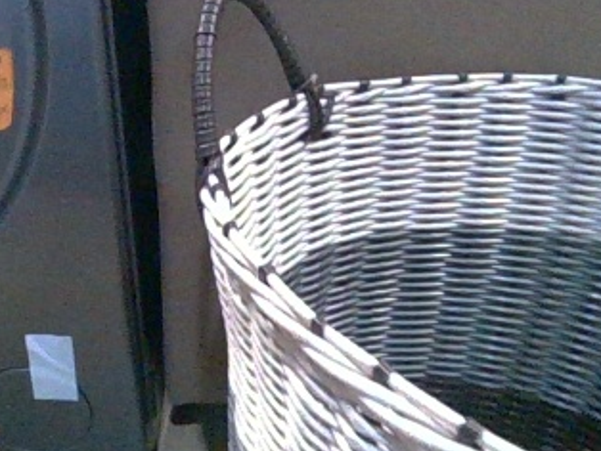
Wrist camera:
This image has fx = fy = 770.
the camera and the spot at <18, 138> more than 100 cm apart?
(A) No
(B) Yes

(A)

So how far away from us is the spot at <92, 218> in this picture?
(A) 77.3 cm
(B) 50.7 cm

(B)

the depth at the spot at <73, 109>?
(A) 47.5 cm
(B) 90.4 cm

(A)

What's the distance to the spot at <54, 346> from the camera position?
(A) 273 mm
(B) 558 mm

(B)

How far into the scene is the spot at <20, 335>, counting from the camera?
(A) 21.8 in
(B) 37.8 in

(A)

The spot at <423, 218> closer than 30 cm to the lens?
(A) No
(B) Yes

(A)

